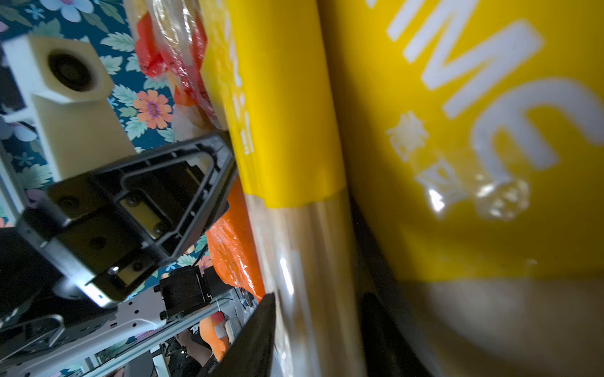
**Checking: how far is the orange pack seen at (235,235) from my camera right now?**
24.5 centimetres

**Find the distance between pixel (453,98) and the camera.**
4.9 centimetres

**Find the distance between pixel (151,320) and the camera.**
39.2 centimetres

